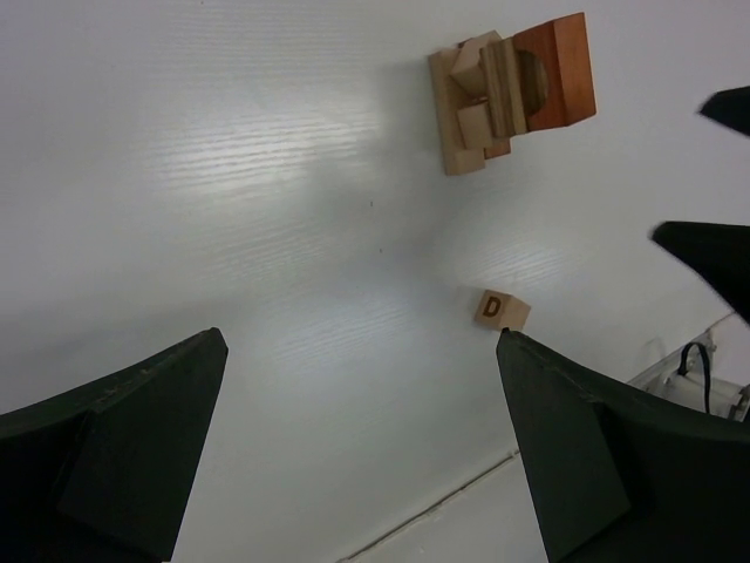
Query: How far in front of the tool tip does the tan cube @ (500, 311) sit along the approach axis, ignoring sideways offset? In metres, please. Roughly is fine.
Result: 0.15
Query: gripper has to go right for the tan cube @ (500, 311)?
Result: yes
